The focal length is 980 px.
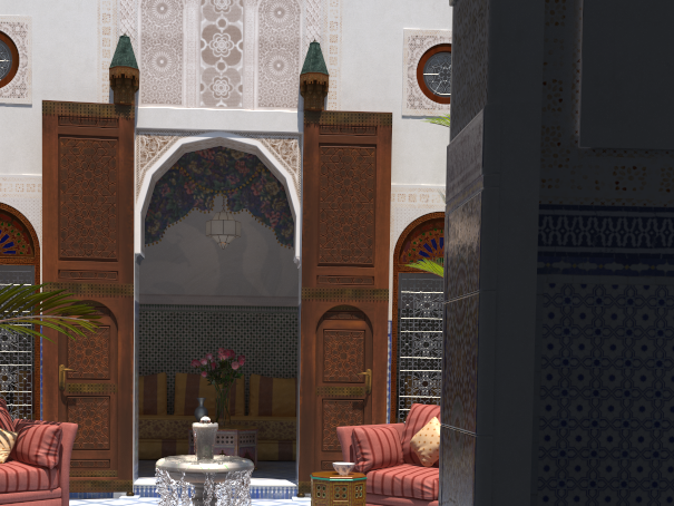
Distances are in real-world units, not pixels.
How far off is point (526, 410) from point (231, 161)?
540cm

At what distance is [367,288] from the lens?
644 centimetres

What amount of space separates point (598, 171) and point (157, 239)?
5.08 metres

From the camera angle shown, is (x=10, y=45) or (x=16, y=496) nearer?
(x=16, y=496)

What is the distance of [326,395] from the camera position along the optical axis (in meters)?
6.35

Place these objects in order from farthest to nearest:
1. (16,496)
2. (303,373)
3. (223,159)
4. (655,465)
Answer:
(223,159) → (303,373) → (16,496) → (655,465)

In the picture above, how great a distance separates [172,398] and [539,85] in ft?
24.1

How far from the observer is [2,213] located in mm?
6351

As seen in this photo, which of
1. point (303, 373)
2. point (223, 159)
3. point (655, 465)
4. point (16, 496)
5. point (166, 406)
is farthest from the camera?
point (166, 406)

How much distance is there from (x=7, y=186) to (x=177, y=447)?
2.62 m

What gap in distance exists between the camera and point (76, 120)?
6.35 metres

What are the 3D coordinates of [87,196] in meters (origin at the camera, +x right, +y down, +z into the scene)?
(-1.59, -0.35, 6.31)

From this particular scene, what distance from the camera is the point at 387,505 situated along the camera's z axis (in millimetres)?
5172

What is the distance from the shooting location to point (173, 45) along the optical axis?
656cm

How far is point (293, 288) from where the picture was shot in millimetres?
8775

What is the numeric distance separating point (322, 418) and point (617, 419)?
4587 millimetres

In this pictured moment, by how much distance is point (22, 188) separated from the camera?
636 cm

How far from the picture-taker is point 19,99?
642 centimetres

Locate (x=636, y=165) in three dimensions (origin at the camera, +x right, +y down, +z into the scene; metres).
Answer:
(0.56, -0.16, 1.91)

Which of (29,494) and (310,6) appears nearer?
(29,494)

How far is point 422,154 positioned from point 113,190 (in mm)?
2025

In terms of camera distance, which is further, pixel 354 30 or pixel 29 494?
pixel 354 30

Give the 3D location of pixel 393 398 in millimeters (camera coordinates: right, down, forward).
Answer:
(379, 960, 6441)
